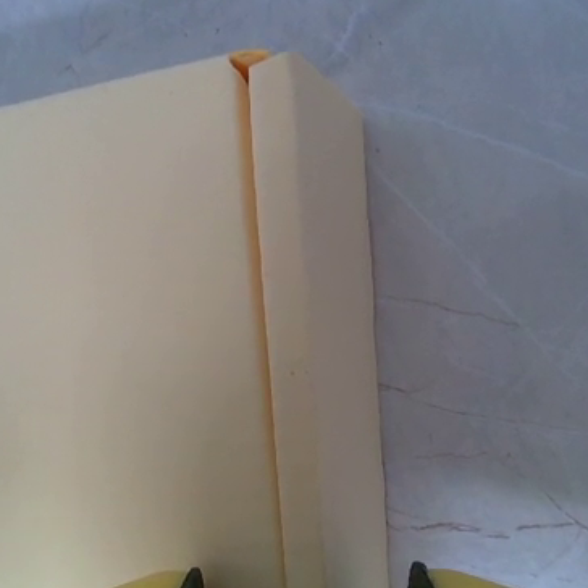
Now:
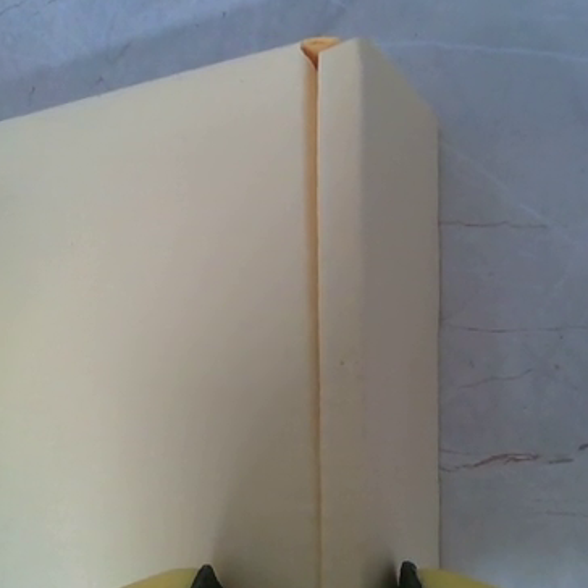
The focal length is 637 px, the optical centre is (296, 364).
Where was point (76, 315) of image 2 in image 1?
[49, 376]
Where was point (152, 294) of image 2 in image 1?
[135, 374]
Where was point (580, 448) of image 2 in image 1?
[518, 528]
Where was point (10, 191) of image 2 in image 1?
out of view
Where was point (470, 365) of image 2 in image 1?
[429, 439]
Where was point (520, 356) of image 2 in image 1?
[476, 439]
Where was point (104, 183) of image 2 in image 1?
[89, 250]
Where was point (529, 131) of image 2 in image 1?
[516, 231]
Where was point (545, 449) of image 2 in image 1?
[486, 524]
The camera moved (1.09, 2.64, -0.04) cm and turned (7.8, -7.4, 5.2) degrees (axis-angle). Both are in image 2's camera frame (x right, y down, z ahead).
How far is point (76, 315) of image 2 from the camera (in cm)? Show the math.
Same point in image 1: (49, 376)
Lens distortion: small
With the camera's turn undone = (49, 376) rotated by (-7.8, 7.4, -5.2) degrees = (143, 479)
Parallax in y = 479 - 315 = 164 px
Pixels from centre = 479 - 364 = 115 px
Depth = (focal length * move down - pixels from centre * move ahead) / parallax = (637 * 2.64 - 115 * (-0.04)) / 164 = (1681.68 - (-4.6)) / 164 = 1686.28 / 164 = 10.3 cm
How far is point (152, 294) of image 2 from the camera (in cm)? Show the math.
Same point in image 1: (135, 374)
Lens distortion: small
With the camera's turn undone = (135, 374) rotated by (-7.8, 7.4, -5.2) degrees = (224, 471)
Parallax in y = 471 - 294 = 177 px
Pixels from centre = 471 - 364 = 107 px
Depth = (focal length * move down - pixels from centre * move ahead) / parallax = (637 * 2.64 - 107 * (-0.04)) / 177 = (1681.68 - (-4.28)) / 177 = 1685.96 / 177 = 9.5 cm
